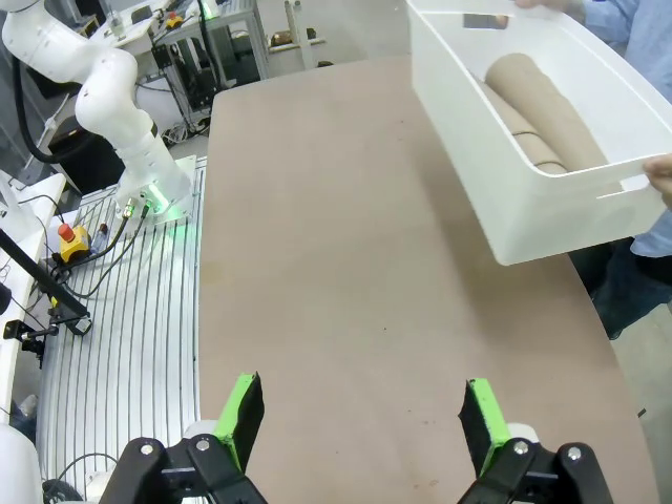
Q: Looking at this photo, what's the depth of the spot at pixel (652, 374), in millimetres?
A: 1216mm.
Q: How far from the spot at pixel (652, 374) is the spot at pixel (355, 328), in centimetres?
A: Around 162.5cm, point to point.
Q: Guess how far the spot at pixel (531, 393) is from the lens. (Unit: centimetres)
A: Estimated at 43.7cm.
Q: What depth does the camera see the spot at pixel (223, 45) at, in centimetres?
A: It's about 239.1cm away.
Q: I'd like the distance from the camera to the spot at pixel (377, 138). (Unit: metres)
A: Approximately 0.744m.
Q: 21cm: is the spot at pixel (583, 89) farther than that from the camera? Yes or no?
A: Yes
